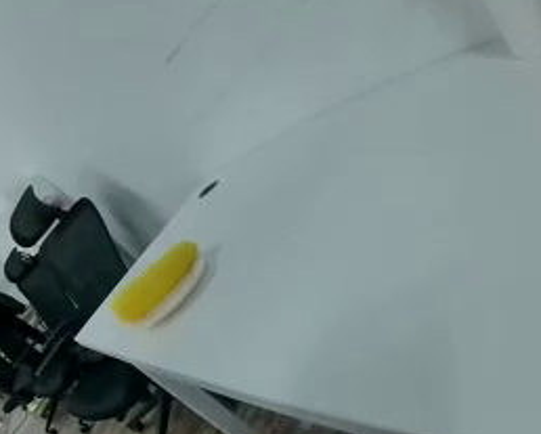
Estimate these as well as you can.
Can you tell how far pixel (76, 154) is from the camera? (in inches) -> About 47.0 in.
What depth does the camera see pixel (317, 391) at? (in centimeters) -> About 17.8 cm.
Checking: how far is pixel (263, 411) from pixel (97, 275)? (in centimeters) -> About 93.3 cm.
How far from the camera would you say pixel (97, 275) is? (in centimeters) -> About 124.8 cm.
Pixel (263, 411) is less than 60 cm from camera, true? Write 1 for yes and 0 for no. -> 0
